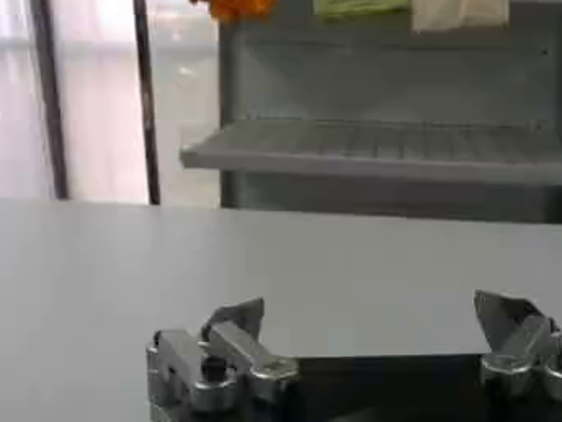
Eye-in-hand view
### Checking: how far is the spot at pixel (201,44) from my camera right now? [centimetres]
The depth is 172.5 centimetres.

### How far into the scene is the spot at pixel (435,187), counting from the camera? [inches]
It's roughly 56.8 inches from the lens.

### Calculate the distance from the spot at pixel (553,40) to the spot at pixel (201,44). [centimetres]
Estimated: 103.6 centimetres.

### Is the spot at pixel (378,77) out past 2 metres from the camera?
No.

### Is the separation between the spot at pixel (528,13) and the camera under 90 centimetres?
No.

